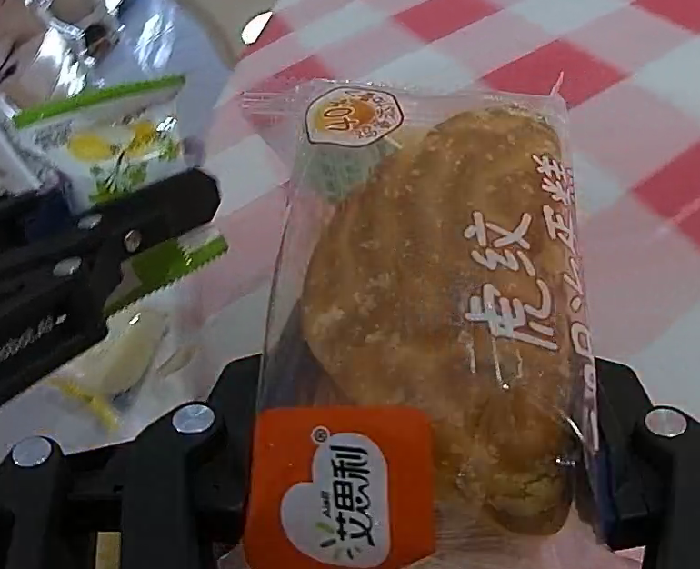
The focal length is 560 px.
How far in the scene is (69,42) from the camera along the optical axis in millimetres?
2243

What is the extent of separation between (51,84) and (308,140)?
2381mm

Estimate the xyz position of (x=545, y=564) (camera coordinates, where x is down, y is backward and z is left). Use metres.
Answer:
(0.047, -0.080, -0.029)

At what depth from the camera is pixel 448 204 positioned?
0.103 meters

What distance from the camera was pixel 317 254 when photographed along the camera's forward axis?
4.17 inches

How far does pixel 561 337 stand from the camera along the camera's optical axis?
3.55 inches

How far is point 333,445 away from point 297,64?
0.316m

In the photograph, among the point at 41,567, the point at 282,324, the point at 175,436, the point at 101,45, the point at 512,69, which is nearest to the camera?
the point at 41,567

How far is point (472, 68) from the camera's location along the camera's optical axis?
0.280 metres

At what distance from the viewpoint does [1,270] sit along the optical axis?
11.7cm

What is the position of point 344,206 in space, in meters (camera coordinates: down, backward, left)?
(-0.015, -0.110, 0.001)

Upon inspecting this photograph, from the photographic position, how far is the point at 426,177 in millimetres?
107

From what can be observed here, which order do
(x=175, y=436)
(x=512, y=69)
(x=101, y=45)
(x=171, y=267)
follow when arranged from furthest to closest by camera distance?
1. (x=101, y=45)
2. (x=512, y=69)
3. (x=171, y=267)
4. (x=175, y=436)

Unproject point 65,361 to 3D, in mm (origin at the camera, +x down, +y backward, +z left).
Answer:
(20, -114, 64)

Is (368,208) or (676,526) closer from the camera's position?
(676,526)

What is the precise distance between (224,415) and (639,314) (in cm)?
13.7

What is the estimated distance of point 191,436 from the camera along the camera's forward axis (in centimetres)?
8.1

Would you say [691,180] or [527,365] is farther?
[691,180]

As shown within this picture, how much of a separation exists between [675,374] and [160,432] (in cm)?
14.3

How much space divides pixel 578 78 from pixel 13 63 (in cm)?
243.0

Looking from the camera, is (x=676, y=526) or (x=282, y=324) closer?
(x=676, y=526)

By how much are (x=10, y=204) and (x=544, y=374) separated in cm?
17.7

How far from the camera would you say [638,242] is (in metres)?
0.181
